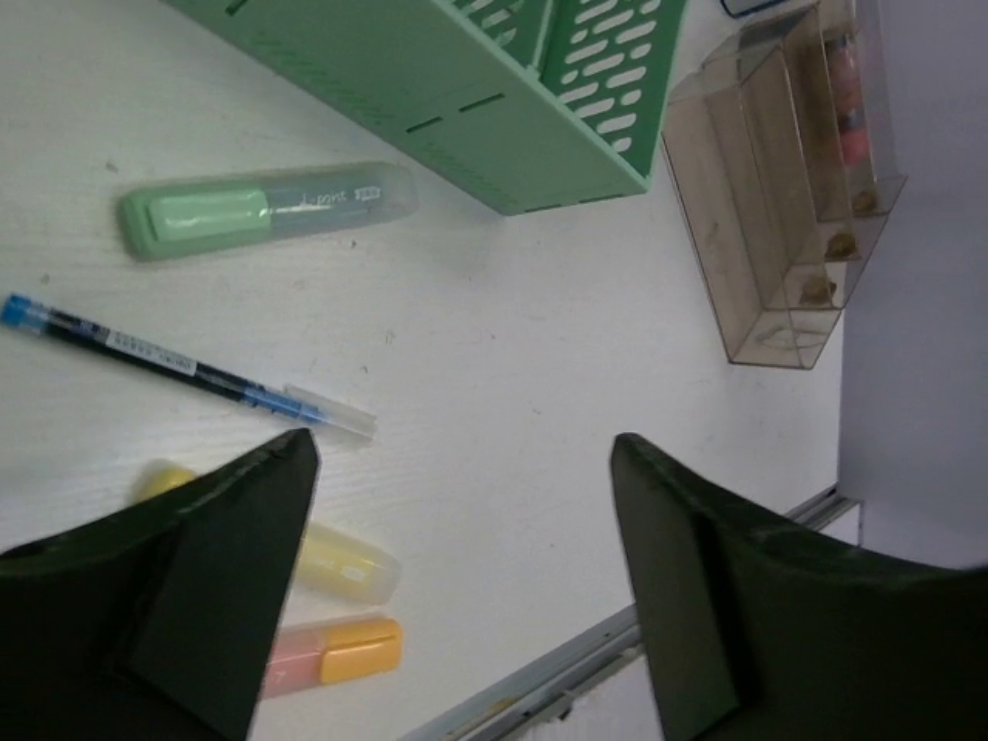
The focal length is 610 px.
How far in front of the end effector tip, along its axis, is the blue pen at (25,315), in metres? Approx. 0.048 metres.
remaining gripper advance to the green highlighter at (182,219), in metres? It's 0.088 metres.
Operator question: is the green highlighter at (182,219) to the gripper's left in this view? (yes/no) yes
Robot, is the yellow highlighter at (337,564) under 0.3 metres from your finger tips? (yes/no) yes
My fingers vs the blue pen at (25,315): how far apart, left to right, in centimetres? 13.6 centimetres to the left, roughly.
